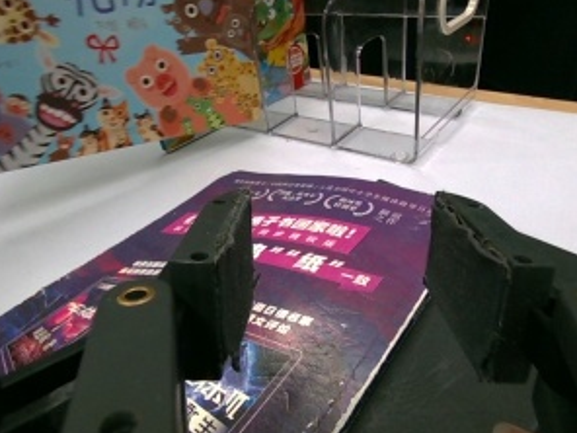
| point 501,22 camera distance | 149 cm. |
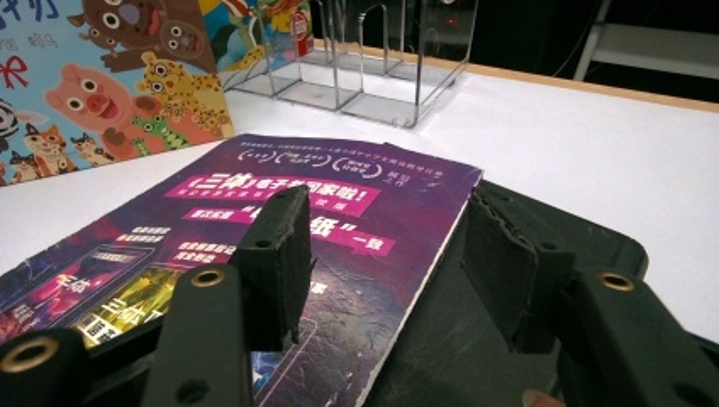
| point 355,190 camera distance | 19 cm. |
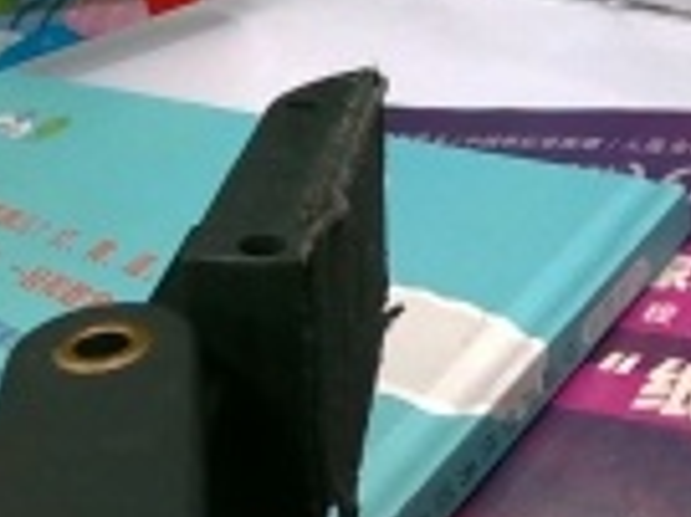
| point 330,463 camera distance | 8 cm. |
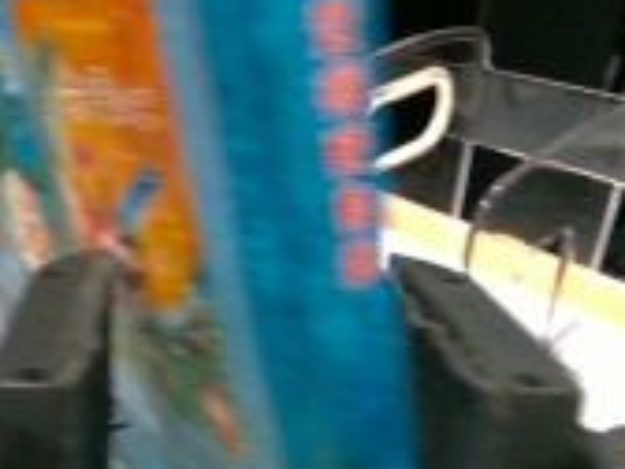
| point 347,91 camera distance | 7 cm. |
